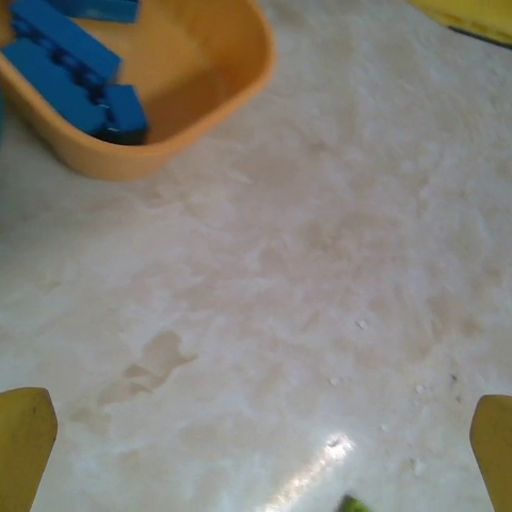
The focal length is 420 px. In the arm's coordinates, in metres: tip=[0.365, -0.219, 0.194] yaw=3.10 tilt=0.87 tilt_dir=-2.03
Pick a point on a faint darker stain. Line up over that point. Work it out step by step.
Faint darker stain: pixel (140, 371)
Going straight down, the gripper lands at: (132, 403)
Offset right in the picture ≈ 0.002 m
Offset up in the picture ≈ 0.019 m
Picture right, in the arm's axes = (cos(yaw), sin(yaw)) = (cos(3.10), sin(3.10)) = (-0.999, 0.042)
Picture up, in the arm's axes = (-sin(yaw), cos(yaw)) = (-0.042, -0.999)
Move = offset right * picture right + offset up * picture up = 0.002 * (-0.999, 0.042) + 0.019 * (-0.042, -0.999) = (-0.003, -0.019) m
Target = tip + move = (0.365, -0.219) + (-0.003, -0.019) = (0.362, -0.238) m
Distance to move = sqrt((-0.003)^2 + (-0.019)^2) = 0.019 m
Lined up to begin with (within 0.02 m)? 0.019 < 0.02, so yes
